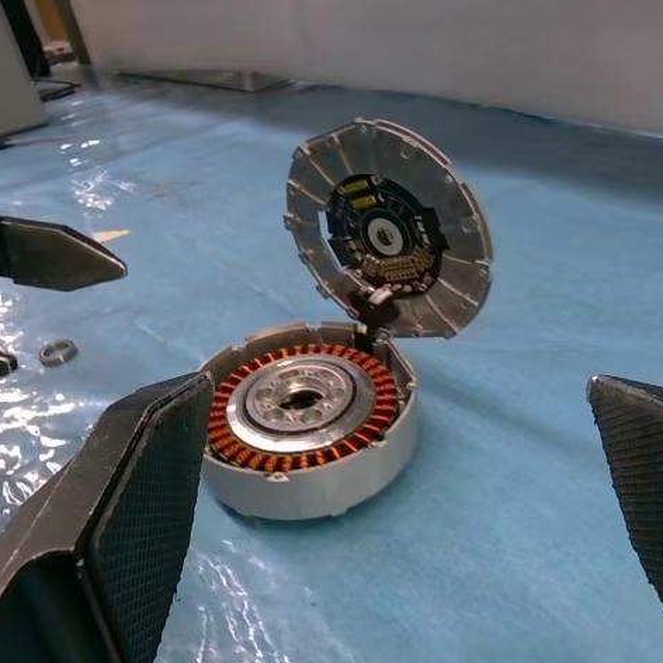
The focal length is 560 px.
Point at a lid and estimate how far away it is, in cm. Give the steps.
Location: (392, 238)
Opposite edges: (332, 131), (449, 336)
Apparent size = sqrt((449 - 332)^2 + (336 - 131)^2) = 236 px
Actual size ≈ 8.6 cm
Depth = focal length * actual size / apparent size = 560 * 8.6 / 236 = 20.4 cm
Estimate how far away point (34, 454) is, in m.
0.257
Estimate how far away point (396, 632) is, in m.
0.171
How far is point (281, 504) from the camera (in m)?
0.199
